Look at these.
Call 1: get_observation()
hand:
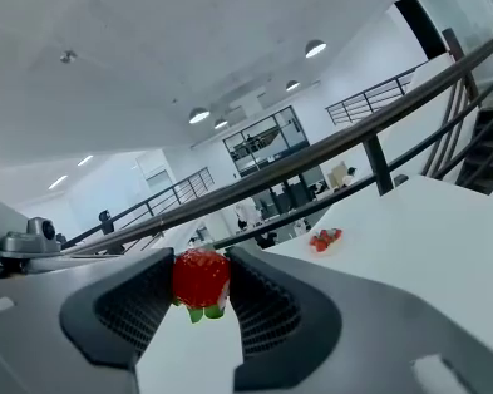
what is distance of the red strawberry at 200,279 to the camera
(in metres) 0.10
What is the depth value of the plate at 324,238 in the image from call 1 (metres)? 0.59
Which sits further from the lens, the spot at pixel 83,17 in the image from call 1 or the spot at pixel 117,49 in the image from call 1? spot at pixel 117,49 in the image from call 1
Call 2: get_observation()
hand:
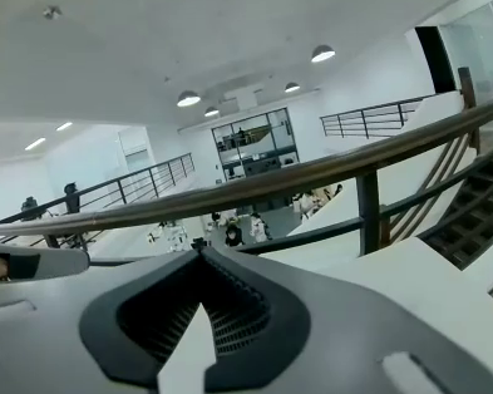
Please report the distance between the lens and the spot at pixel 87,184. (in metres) 4.59
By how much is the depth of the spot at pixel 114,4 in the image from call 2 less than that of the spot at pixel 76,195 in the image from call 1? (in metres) 3.77
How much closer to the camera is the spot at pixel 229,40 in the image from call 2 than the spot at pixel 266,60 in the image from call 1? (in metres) 1.52
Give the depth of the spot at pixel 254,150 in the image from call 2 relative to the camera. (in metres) 7.22
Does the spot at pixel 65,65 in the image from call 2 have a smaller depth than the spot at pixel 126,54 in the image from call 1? yes
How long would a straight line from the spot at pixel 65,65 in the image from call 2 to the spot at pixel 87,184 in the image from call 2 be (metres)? 4.03
